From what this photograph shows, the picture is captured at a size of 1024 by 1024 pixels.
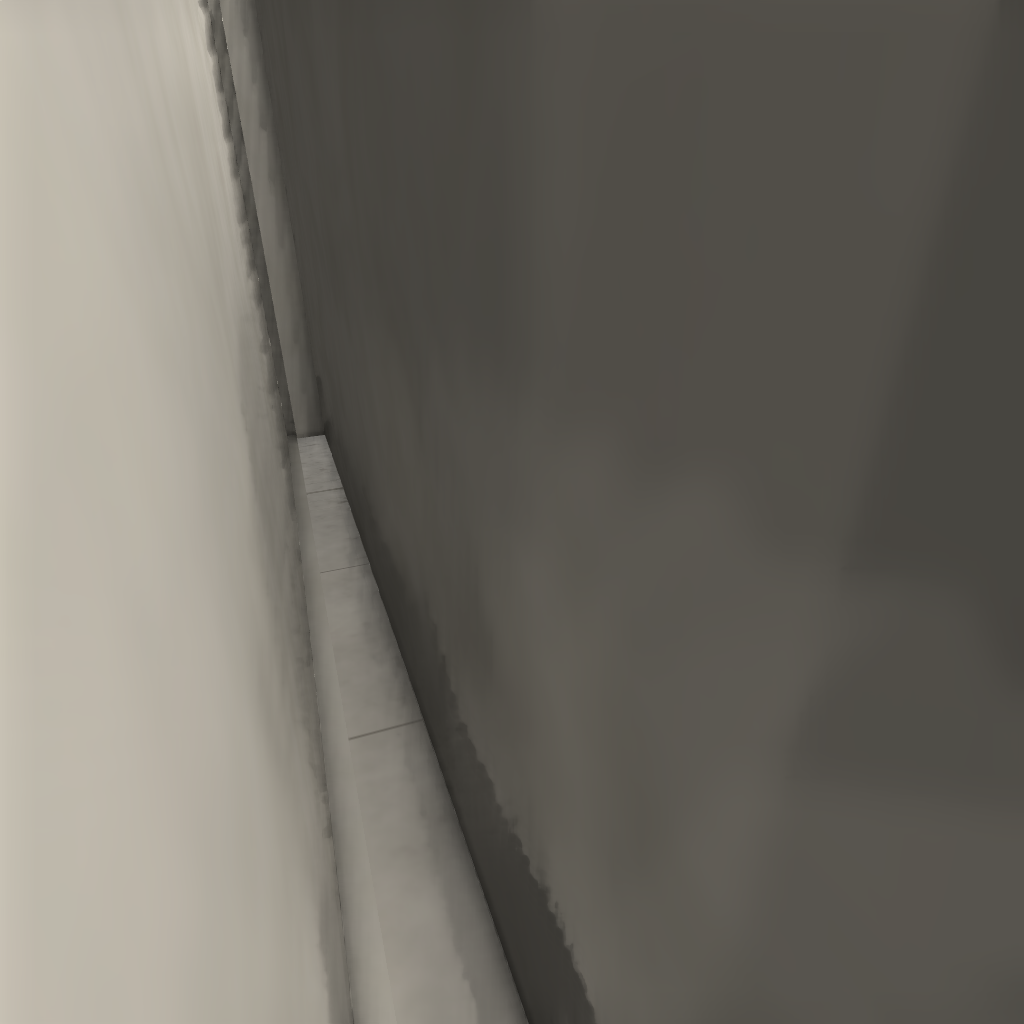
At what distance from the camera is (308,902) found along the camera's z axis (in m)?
0.539

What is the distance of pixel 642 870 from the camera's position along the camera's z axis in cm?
37.3

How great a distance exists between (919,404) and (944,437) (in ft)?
0.034

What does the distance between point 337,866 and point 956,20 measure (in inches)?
45.17

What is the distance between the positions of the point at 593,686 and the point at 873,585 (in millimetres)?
238

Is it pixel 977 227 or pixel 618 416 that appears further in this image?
pixel 618 416

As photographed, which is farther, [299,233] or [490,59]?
[299,233]

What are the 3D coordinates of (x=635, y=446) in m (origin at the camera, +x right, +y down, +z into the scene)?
(0.056, -0.030, 0.297)

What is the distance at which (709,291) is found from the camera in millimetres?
228

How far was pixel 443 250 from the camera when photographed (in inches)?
22.01

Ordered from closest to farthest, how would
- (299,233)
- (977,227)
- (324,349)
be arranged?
(977,227)
(324,349)
(299,233)

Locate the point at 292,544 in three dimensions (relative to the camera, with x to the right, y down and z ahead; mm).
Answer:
(-531, 79, 1582)

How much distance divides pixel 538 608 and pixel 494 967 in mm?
647

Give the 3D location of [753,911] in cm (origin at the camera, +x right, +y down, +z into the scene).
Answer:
(9.9, 16.4, 26.9)

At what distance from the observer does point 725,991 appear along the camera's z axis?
0.303 m

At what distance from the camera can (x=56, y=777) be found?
0.422 ft

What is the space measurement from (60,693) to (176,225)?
430mm

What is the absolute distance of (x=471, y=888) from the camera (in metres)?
0.962

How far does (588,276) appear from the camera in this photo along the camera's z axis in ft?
1.027

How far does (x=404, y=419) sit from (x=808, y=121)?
77.0 cm

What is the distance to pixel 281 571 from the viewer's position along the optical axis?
3.159 feet

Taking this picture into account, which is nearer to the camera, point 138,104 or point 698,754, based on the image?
point 698,754

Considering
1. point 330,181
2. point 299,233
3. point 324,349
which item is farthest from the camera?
point 299,233
